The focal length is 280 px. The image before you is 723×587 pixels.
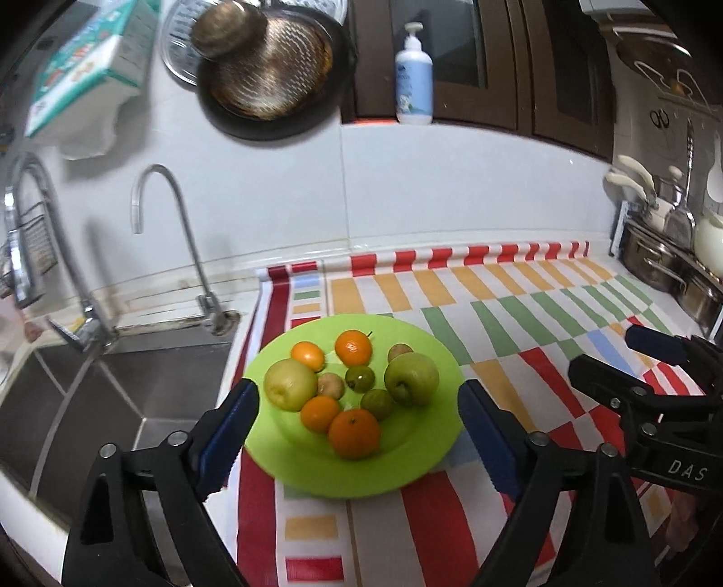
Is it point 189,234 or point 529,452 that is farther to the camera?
point 189,234

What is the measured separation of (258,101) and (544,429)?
1.635 ft

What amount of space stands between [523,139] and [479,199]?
0.516 ft

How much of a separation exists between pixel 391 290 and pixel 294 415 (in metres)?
0.25

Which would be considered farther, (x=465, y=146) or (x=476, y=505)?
(x=465, y=146)

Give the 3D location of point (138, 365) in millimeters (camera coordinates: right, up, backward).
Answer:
(-385, -102, -365)

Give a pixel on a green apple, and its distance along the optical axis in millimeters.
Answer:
[410,379], 225 millimeters

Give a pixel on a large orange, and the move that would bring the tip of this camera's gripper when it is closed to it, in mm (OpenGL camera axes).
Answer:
[354,432], offset (-3, -60, -63)

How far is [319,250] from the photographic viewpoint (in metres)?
0.45

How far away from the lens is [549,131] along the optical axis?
0.42 m

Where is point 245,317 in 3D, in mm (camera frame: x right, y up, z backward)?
(-169, -16, -393)

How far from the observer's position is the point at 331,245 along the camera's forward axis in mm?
452

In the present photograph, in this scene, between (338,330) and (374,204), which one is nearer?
(338,330)

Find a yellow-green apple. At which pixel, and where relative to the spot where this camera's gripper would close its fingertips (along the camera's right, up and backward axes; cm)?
(291, 383), offset (-5.8, -3.1, -9.8)

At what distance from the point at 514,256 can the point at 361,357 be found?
40.4 cm

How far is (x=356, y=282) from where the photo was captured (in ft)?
1.48

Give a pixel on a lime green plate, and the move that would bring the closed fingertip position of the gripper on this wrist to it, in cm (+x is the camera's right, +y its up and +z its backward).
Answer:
(316,477), offset (-3.2, -9.6, -5.0)

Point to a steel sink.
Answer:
(112, 383)

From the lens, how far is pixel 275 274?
438 mm

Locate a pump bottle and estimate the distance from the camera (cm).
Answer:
(414, 76), 31.0 cm

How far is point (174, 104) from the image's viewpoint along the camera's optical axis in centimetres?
26.6

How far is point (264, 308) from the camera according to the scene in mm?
407

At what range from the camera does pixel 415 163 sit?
390 millimetres
